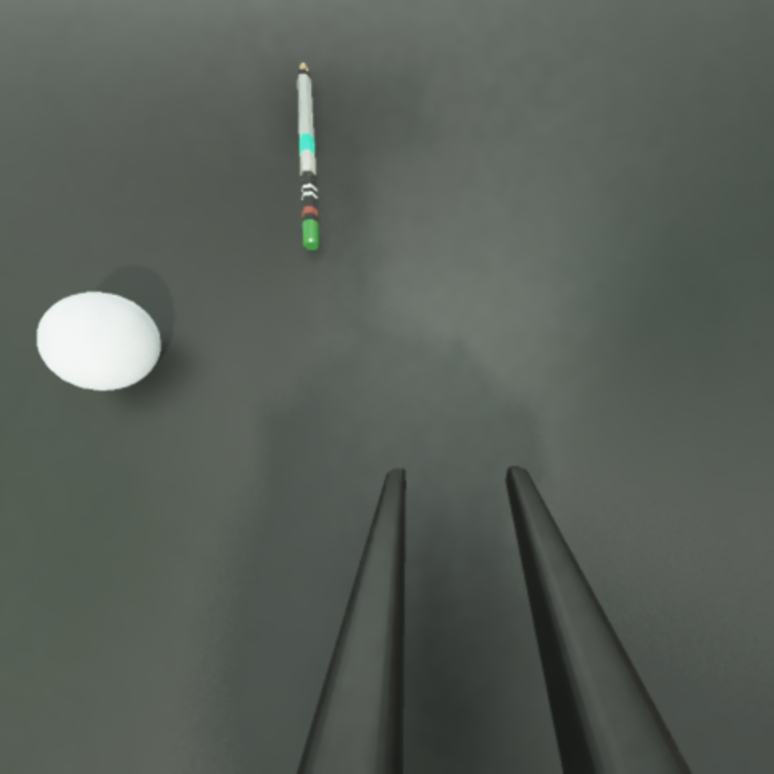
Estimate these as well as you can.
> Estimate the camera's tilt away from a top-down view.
21 degrees
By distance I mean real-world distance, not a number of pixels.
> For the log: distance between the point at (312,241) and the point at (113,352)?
0.099 m
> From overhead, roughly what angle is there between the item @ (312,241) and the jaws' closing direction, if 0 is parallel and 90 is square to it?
84 degrees
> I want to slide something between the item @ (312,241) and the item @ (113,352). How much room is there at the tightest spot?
0.077 m
